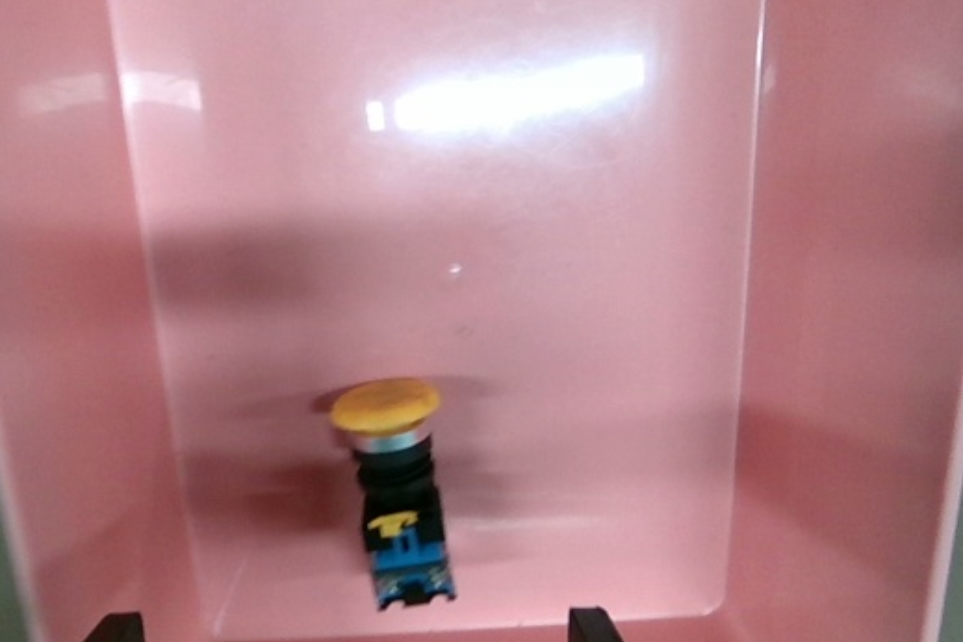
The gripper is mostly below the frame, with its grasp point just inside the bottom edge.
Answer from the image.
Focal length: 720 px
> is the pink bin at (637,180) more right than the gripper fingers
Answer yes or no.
Yes.
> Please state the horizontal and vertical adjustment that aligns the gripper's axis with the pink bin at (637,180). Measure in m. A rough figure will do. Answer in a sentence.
The sideways and vertical offset from the gripper's axis to the pink bin at (637,180) is 0.09 m to the right and 0.11 m up.
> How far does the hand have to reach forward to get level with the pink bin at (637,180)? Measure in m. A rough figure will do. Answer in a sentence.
The axial distance from the jaws to the pink bin at (637,180) is 0.10 m.
